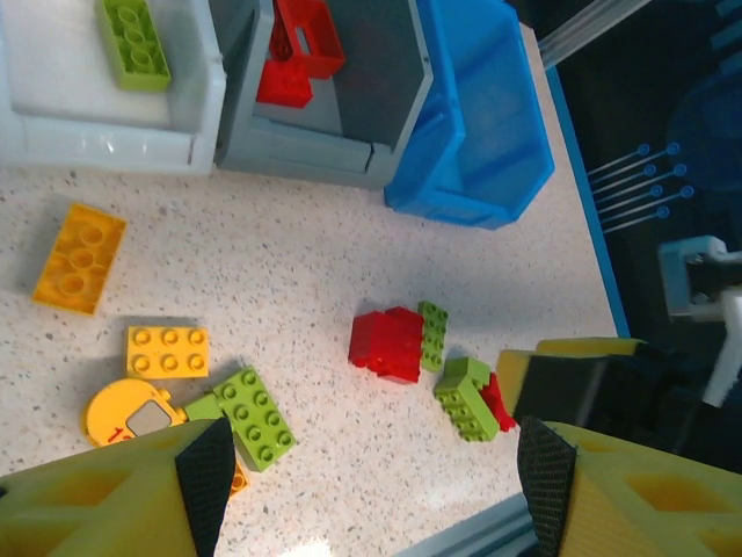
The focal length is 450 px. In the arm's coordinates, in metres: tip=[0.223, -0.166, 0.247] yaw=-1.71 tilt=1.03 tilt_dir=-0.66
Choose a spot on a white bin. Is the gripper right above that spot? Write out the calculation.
White bin: pixel (91, 109)
Spot straight below the gripper: (127, 446)
Gap right in the picture ≈ -0.062 m
Gap up in the picture ≈ 0.213 m
Picture right, in the arm's axes = (cos(yaw), sin(yaw)) = (cos(-1.71), sin(-1.71)) = (-0.139, -0.990)
Picture up, in the arm's axes = (-sin(yaw), cos(yaw)) = (0.990, -0.139)
Move = gap right * picture right + gap up * picture up = -0.062 * (-0.139, -0.990) + 0.213 * (0.990, -0.139) = (0.219, 0.032) m
Goal = tip + move = (0.223, -0.166) + (0.219, 0.032) = (0.442, -0.134) m
Length of the move = sqrt(0.219^2 + 0.032^2) = 0.221 m
Lined up (within 0.02 m)? 0.221 >= 0.02, so no
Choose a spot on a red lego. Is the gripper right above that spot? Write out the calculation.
Red lego: pixel (284, 81)
Spot straight below the gripper: (127, 446)
Gap right in the picture ≈ 0.065 m
Gap up in the picture ≈ 0.298 m
Picture right, in the arm's axes = (cos(yaw), sin(yaw)) = (cos(-1.71), sin(-1.71)) = (-0.139, -0.990)
Picture up, in the arm's axes = (-sin(yaw), cos(yaw)) = (0.990, -0.139)
Move = gap right * picture right + gap up * picture up = 0.065 * (-0.139, -0.990) + 0.298 * (0.990, -0.139) = (0.286, -0.106) m
Goal = tip + move = (0.223, -0.166) + (0.286, -0.106) = (0.509, -0.272) m
Length of the move = sqrt(0.286^2 + (-0.106)^2) = 0.305 m
Lined up (within 0.02 m)? 0.305 >= 0.02, so no
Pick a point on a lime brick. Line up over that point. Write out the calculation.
Lime brick: pixel (263, 438)
Spot straight below the gripper: (127, 446)
Gap right in the picture ≈ 0.079 m
Gap up in the picture ≈ 0.006 m
Picture right, in the arm's axes = (cos(yaw), sin(yaw)) = (cos(-1.71), sin(-1.71)) = (-0.139, -0.990)
Picture up, in the arm's axes = (-sin(yaw), cos(yaw)) = (0.990, -0.139)
Move = gap right * picture right + gap up * picture up = 0.079 * (-0.139, -0.990) + 0.006 * (0.990, -0.139) = (-0.005, -0.079) m
Goal = tip + move = (0.223, -0.166) + (-0.005, -0.079) = (0.218, -0.245) m
Length of the move = sqrt((-0.005)^2 + (-0.079)^2) = 0.079 m
Lined up before moving (within 0.02 m)? 0.079 >= 0.02, so no
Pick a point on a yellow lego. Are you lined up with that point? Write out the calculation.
Yellow lego: pixel (73, 279)
Spot straight below the gripper: (127, 446)
Gap right in the picture ≈ -0.048 m
Gap up in the picture ≈ 0.088 m
Picture right, in the arm's axes = (cos(yaw), sin(yaw)) = (cos(-1.71), sin(-1.71)) = (-0.139, -0.990)
Picture up, in the arm's axes = (-sin(yaw), cos(yaw)) = (0.990, -0.139)
Move = gap right * picture right + gap up * picture up = -0.048 * (-0.139, -0.990) + 0.088 * (0.990, -0.139) = (0.094, 0.035) m
Goal = tip + move = (0.223, -0.166) + (0.094, 0.035) = (0.317, -0.131) m
Length of the move = sqrt(0.094^2 + 0.035^2) = 0.100 m
Lined up (within 0.02 m)? 0.100 >= 0.02, so no
